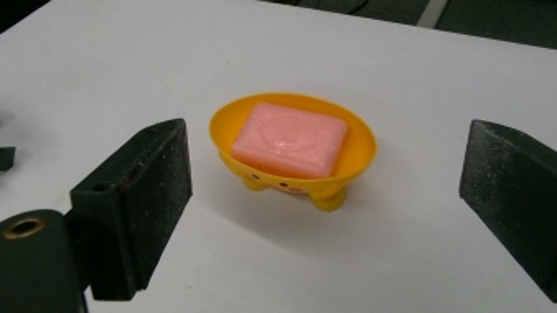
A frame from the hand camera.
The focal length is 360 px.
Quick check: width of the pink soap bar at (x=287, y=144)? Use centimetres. roughly 7.0 cm
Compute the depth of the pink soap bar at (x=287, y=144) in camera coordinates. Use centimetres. About 25.3 cm.
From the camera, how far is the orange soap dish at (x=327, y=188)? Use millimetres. Somewhere near 238 mm.
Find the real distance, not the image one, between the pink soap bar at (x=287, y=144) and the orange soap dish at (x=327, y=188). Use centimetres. Looks like 4.2 cm.
